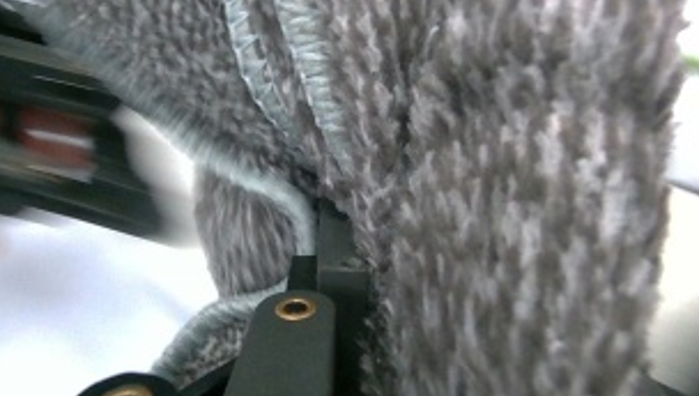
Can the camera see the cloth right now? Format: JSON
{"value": true}

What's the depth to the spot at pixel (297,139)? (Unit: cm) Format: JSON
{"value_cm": 9.7}

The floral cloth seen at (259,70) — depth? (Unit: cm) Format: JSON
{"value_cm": null}

